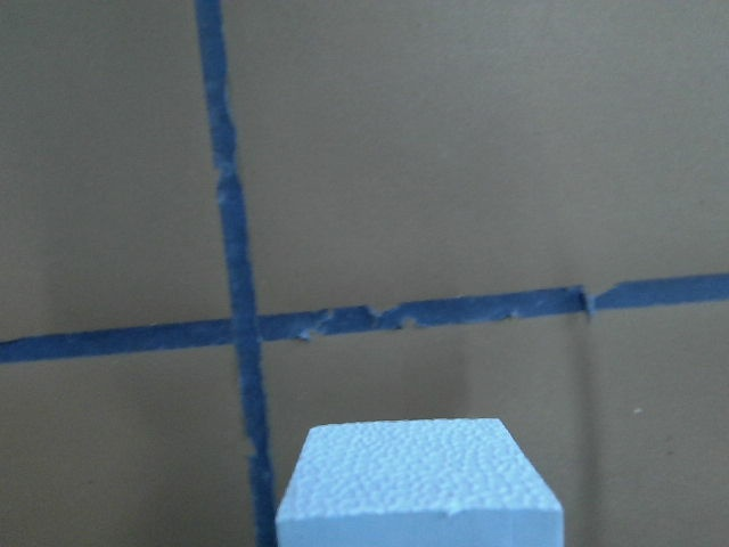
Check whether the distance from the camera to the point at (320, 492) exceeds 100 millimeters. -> yes
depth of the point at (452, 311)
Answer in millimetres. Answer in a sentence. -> From where the picture was taken, the point at (452, 311) is about 221 millimeters away.
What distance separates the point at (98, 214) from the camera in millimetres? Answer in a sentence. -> Looking through the camera, the point at (98, 214) is about 222 millimeters away.
